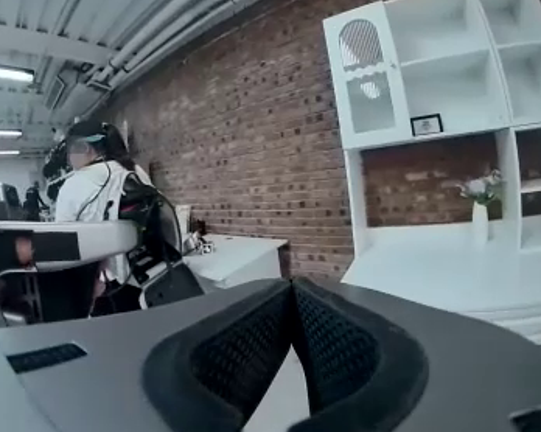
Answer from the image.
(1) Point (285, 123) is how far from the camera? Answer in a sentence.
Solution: The camera is separated from point (285, 123) by 1.40 metres.
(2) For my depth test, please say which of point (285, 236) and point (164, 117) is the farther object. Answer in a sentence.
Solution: Measured from the camera, the farther of point (285, 236) and point (164, 117) is point (164, 117).
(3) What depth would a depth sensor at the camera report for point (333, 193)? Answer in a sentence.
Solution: Point (333, 193) has a depth from the camera of 1.33 metres.
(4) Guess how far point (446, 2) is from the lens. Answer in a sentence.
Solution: The distance from the camera to point (446, 2) is 0.57 metres.
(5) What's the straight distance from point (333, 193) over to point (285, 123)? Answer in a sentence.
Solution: distance from point (333, 193) to point (285, 123) is roughly 0.54 metres
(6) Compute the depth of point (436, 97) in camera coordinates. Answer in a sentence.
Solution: The depth of point (436, 97) is 0.85 metres.
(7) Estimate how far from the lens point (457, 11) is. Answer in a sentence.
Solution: Seen from the camera, point (457, 11) lies at a depth of 0.62 metres.
